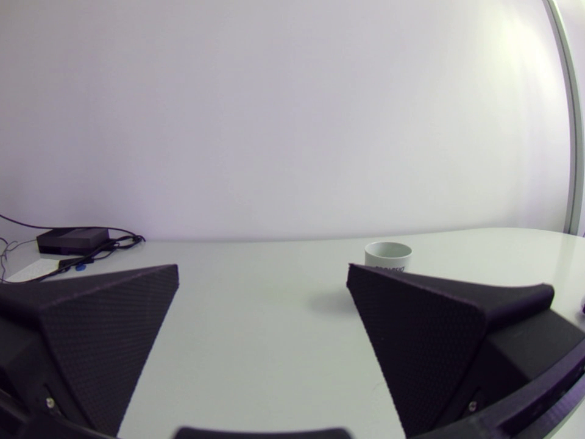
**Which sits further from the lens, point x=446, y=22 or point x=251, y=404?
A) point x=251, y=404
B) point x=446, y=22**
B) point x=446, y=22

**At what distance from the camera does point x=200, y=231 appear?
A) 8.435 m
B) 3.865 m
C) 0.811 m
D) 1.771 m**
C) 0.811 m

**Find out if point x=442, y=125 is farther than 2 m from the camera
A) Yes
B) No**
B) No

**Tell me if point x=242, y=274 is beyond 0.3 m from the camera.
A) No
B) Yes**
B) Yes

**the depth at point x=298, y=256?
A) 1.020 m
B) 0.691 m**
B) 0.691 m

